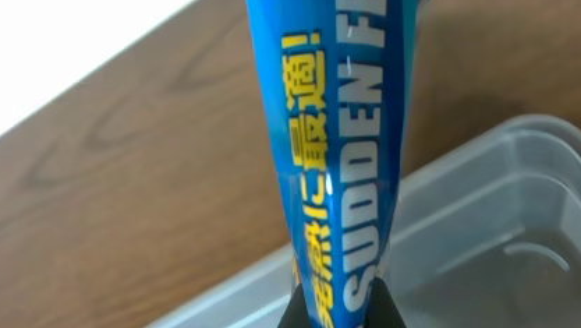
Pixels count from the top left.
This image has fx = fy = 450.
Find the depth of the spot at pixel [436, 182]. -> 17.5 cm
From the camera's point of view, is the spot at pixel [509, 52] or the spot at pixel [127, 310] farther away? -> the spot at pixel [127, 310]
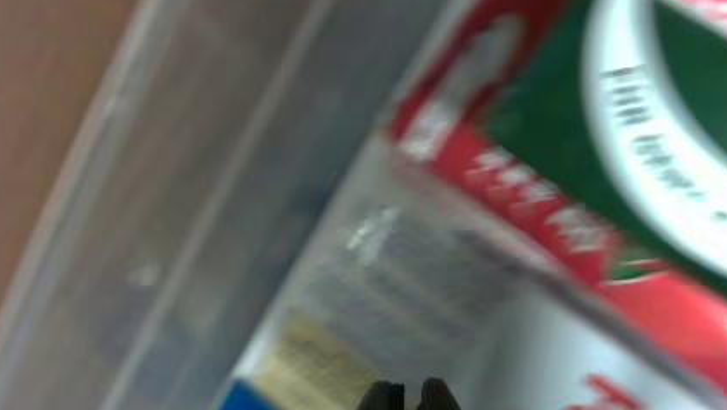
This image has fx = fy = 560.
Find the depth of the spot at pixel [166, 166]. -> 21.5 cm
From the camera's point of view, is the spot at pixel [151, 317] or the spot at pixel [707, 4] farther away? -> the spot at pixel [151, 317]
